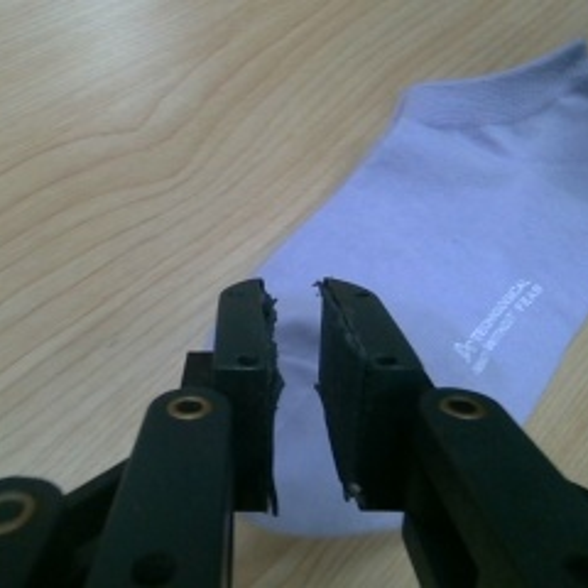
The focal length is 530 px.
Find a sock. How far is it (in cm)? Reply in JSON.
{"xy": [530, 177], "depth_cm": 18.5}
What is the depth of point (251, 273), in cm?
16.4
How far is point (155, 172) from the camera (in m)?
0.179
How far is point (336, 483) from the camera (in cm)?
12.0
